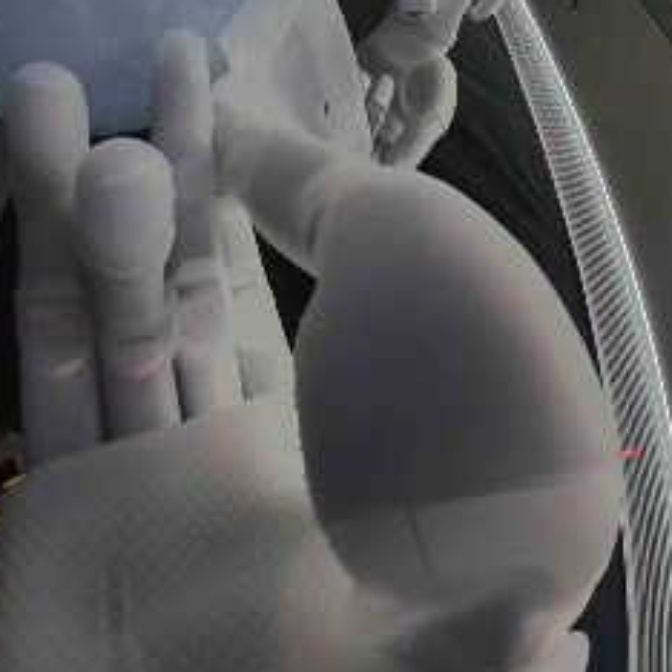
The camera depth at the surface at [610, 340] is one hundred thirty-three centimetres.
Seen from the camera, the surface at [572, 185] lies at a depth of one hundred forty-nine centimetres.
Out of the surface at [492, 179] and the surface at [469, 56], the one further from the camera is the surface at [469, 56].
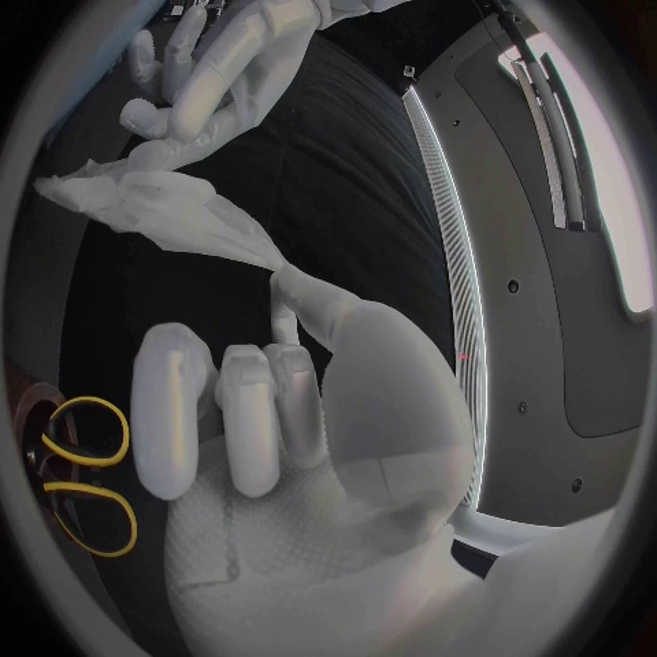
The camera depth at the surface at [403, 237] is ninety-eight centimetres.
Seen from the camera, the surface at [471, 378] lies at a depth of one hundred seven centimetres.
Out of the surface at [471, 396] and the surface at [184, 318], the one further from the camera is the surface at [471, 396].
